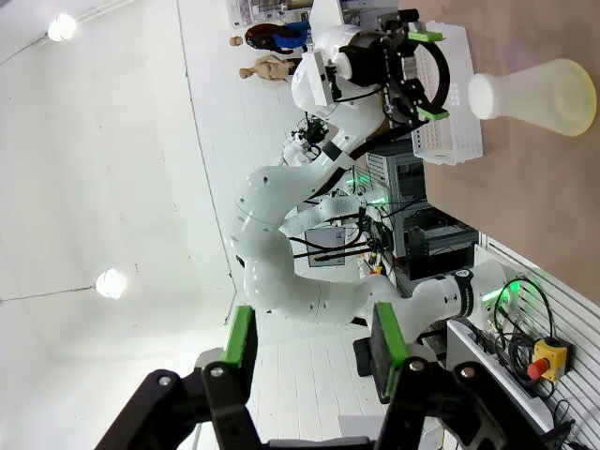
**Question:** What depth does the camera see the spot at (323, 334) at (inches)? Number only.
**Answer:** 156.9

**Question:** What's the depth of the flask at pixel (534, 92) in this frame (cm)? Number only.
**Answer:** 23.2

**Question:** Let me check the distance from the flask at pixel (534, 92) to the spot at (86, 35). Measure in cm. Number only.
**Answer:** 510.4

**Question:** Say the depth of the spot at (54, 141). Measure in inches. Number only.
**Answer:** 149.6

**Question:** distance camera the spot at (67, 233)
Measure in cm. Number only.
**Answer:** 428.4

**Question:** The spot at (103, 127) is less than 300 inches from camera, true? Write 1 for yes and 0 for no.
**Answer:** 1

